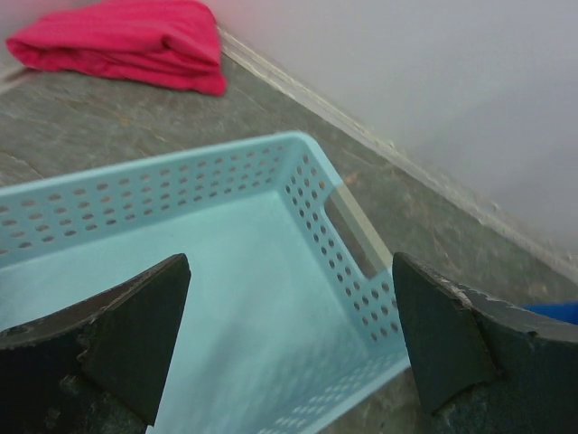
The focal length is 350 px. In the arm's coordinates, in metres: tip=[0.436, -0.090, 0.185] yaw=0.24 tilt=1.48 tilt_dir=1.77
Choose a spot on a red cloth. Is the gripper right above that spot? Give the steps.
Red cloth: pixel (161, 42)
Going straight down, the gripper lands at: (219, 351)
Offset right in the picture ≈ -0.104 m
Offset up in the picture ≈ 0.292 m
Picture right, in the arm's axes = (cos(yaw), sin(yaw)) = (cos(0.24), sin(0.24)) = (0.971, 0.238)
Picture up, in the arm's axes = (-sin(yaw), cos(yaw)) = (-0.238, 0.971)
Move = offset right × picture right + offset up × picture up = -0.104 × (0.971, 0.238) + 0.292 × (-0.238, 0.971) = (-0.170, 0.259) m
New position = tip + move = (0.436, -0.090) + (-0.170, 0.259) = (0.266, 0.169) m
Length of the move = √((-0.170)² + 0.259²) = 0.310 m
Lined up (within 0.02 m)? 0.310 ≥ 0.02, so no
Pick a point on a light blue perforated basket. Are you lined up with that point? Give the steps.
Light blue perforated basket: pixel (290, 336)
Going straight down, the gripper lands at: (219, 351)
Offset right in the picture ≈ 0.058 m
Offset up in the picture ≈ 0.016 m
Picture right, in the arm's axes = (cos(yaw), sin(yaw)) = (cos(0.24), sin(0.24)) = (0.971, 0.238)
Picture up, in the arm's axes = (-sin(yaw), cos(yaw)) = (-0.238, 0.971)
Move = offset right × picture right + offset up × picture up = 0.058 × (0.971, 0.238) + 0.016 × (-0.238, 0.971) = (0.053, 0.029) m
New position = tip + move = (0.436, -0.090) + (0.053, 0.029) = (0.489, -0.061) m
Length of the move = √(0.053² + 0.029²) = 0.060 m
Lined up (within 0.02 m)? 0.060 ≥ 0.02, so no
